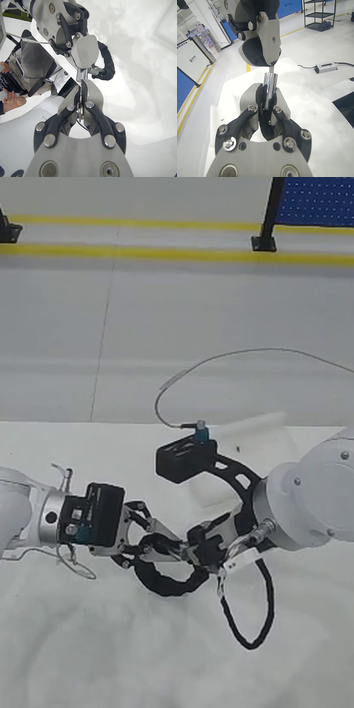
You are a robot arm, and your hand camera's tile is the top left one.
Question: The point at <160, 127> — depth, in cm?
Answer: It's about 40.1cm away.

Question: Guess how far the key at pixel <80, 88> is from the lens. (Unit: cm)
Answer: About 11.6cm from the camera.

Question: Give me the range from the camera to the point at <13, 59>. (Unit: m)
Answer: About 0.602m.

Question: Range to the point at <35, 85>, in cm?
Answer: It's 63.2cm away.

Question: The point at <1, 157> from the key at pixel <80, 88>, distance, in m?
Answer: The distance is about 0.296m.

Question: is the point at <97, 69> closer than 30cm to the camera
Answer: yes

